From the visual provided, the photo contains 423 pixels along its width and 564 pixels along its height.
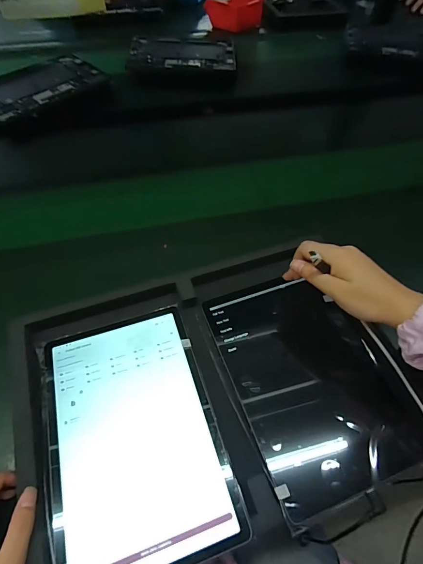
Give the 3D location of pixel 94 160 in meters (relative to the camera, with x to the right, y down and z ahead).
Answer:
(-0.276, -0.288, 0.796)

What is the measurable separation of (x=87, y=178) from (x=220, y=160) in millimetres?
331

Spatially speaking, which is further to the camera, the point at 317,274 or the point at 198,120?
the point at 198,120

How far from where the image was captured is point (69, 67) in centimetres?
76.6

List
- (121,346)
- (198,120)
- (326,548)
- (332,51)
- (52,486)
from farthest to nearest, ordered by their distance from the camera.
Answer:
(332,51) > (198,120) > (326,548) > (121,346) > (52,486)

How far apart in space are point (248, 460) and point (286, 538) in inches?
8.37

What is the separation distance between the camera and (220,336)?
0.424 m

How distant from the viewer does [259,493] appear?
1.080 feet

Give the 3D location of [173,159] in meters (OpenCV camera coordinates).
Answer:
(-0.095, -0.311, 0.850)

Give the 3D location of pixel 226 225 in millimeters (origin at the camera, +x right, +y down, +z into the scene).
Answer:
(27, -99, 588)

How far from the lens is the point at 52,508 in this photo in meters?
0.319

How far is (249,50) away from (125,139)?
0.523 m

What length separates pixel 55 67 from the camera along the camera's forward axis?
762 mm

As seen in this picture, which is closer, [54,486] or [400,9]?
[54,486]

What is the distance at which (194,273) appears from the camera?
457 mm

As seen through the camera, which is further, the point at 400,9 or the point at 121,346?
the point at 400,9

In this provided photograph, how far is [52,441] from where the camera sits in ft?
1.161

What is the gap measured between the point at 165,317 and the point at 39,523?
0.761 ft

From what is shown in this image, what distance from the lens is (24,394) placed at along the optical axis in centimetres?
36.5

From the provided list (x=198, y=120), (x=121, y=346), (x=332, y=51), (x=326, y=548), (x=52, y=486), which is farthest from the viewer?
(x=332, y=51)

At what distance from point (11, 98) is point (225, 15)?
59.8 centimetres

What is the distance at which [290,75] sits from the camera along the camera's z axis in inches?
41.72

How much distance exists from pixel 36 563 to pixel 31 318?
0.235 meters
